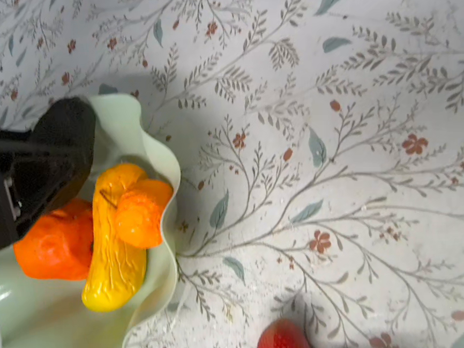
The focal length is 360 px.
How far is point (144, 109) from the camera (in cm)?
36.8
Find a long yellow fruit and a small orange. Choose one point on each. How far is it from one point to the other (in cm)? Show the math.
Long yellow fruit: at (111, 286), depth ≈ 29.5 cm
Small orange: at (143, 201), depth ≈ 27.2 cm
Gap in the image plane ≈ 7.4 cm
Depth gap = 29.5 - 27.2 = 2.3 cm
Straight-line distance = √(gap in the image plane² + depth gap²) = √(7.4² + 2.3²) = 7.7 cm
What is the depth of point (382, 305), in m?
0.23
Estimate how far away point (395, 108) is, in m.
0.25
